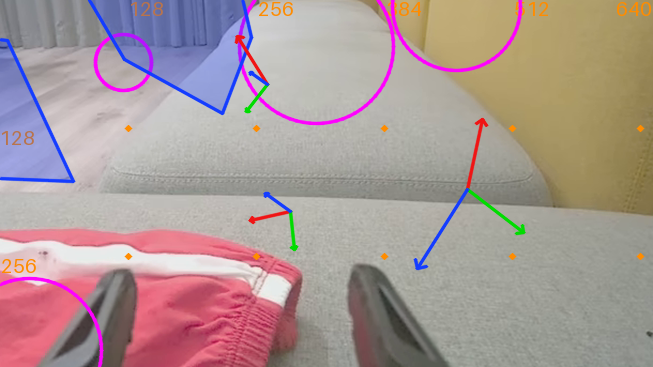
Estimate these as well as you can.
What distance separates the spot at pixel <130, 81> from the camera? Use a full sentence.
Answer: The estimated depth of the spot at pixel <130, 81> from the camera is 263.6cm.
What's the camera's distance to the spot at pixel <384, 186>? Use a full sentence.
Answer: From where the picture was taken, the spot at pixel <384, 186> is about 61.7cm away.
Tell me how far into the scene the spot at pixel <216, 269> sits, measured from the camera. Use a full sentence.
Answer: The spot at pixel <216, 269> appears at a camera distance of 23.4cm.
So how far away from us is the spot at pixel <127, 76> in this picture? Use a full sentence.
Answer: The spot at pixel <127, 76> lies at roughly 273.8cm from the camera.
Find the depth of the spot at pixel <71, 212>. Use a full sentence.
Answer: From the viewpoint of this photo, the spot at pixel <71, 212> is 40.5cm away.
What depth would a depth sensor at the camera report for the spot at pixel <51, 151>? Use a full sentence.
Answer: The depth at the spot at pixel <51, 151> is 165.4cm.
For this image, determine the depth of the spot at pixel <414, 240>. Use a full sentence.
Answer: The spot at pixel <414, 240> lies at roughly 38.6cm from the camera.
